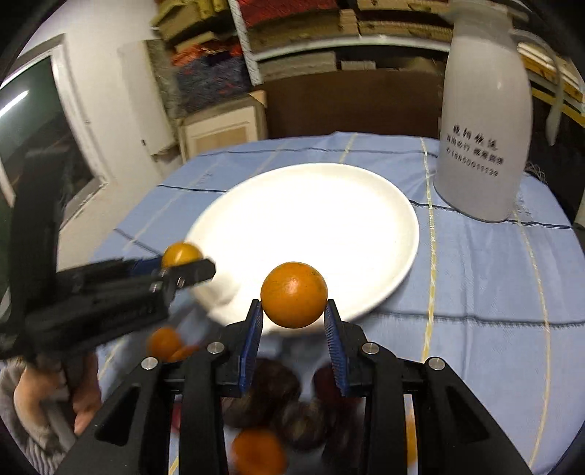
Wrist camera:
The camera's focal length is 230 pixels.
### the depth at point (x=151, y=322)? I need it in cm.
8.9 centimetres

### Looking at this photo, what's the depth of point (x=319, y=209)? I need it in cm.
28.4 centimetres

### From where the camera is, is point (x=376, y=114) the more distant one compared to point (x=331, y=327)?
yep

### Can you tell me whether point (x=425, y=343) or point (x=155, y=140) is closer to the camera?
point (x=425, y=343)

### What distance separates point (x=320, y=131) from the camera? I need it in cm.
98.3 centimetres

